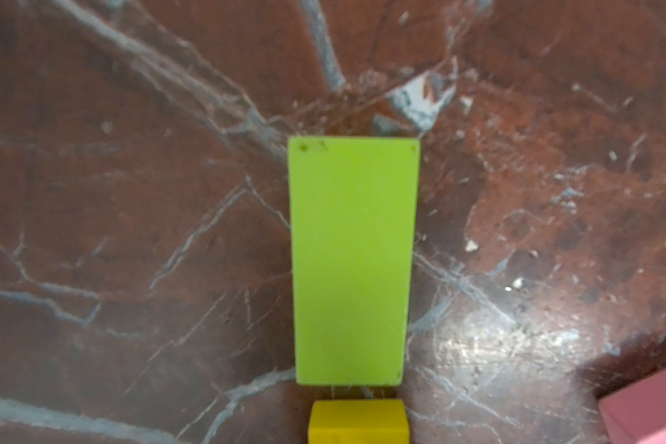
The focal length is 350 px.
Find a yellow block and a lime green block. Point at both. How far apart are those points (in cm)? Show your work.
Yellow block: at (358, 430), depth ≈ 8.3 cm
Lime green block: at (354, 177), depth ≈ 6.4 cm
Difference across the image ≈ 5.2 cm
Depth difference = 8.3 - 6.4 = 1.9 cm
Total distance = √(difference across the image² + depth difference²) = √(5.2² + 1.9²) = 5.5 cm
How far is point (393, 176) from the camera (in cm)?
6.5
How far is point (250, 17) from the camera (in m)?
0.067
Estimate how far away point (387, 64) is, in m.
0.070
